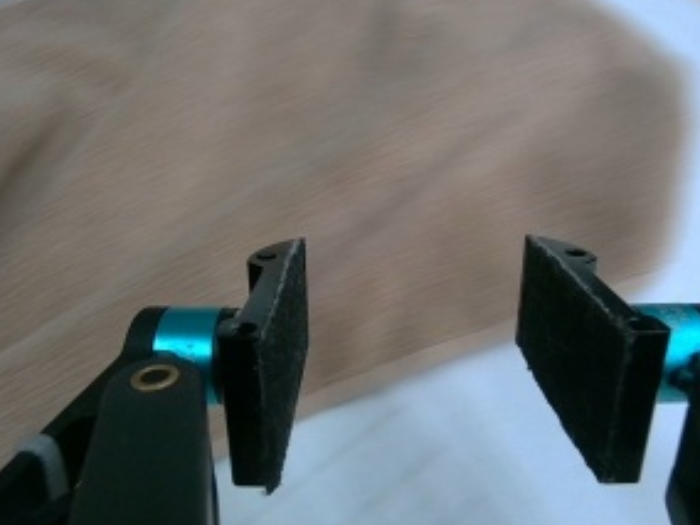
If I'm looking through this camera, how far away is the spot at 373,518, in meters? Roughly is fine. Approximately 0.17 m.
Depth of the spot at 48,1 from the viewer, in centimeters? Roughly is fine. Approximately 32 cm.
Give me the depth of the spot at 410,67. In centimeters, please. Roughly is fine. Approximately 25 cm.
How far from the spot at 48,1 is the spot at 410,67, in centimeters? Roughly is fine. Approximately 23 cm.
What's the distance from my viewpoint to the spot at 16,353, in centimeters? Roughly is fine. Approximately 20 cm.
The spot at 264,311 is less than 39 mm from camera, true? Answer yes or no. No.
